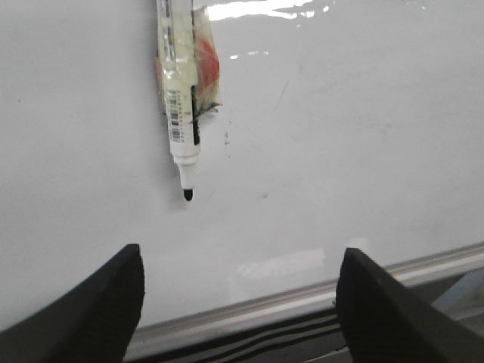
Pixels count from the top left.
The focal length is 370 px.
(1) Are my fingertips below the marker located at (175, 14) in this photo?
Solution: yes
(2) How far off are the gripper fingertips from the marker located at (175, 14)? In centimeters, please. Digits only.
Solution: 10.6
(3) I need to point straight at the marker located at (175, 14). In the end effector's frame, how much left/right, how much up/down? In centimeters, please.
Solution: left by 2.6; up by 7.6
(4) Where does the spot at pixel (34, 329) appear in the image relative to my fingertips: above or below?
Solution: below
